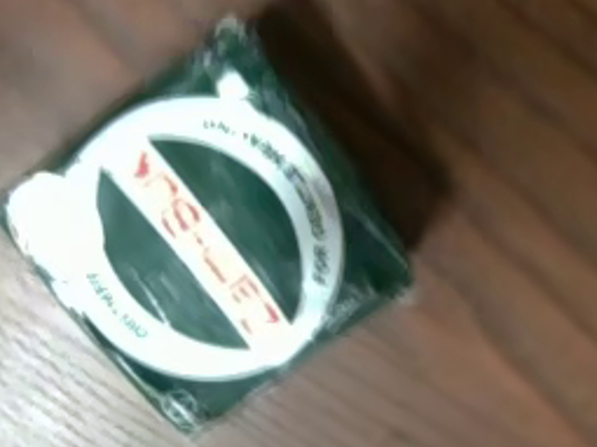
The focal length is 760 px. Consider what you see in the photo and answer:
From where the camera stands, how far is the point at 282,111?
5.56 inches

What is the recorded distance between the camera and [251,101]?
14.1 centimetres

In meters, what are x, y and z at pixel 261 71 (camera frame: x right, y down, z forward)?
(-0.007, -0.027, 0.141)

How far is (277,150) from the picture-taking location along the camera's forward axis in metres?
0.14

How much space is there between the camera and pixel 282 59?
0.17 m

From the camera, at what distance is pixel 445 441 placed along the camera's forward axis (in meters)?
0.18

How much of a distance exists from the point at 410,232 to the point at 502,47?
0.144 ft

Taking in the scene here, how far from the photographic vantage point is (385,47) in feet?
0.54

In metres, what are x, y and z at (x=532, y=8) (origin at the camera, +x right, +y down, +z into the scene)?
(0.049, -0.045, 0.161)

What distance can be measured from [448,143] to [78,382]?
10.3 cm

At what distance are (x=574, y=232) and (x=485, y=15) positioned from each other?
52mm

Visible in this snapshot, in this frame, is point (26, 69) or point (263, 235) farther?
point (26, 69)

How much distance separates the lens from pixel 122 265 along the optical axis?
0.15 metres

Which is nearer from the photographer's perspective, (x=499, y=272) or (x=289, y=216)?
(x=289, y=216)

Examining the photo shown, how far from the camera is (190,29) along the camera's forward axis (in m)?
0.16

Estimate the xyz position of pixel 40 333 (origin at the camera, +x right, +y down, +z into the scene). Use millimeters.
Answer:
(-61, 26, 179)

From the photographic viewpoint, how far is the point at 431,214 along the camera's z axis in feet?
0.56

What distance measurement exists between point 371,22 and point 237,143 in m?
0.04

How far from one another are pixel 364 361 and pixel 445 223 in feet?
0.12

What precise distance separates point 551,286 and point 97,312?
0.10 m
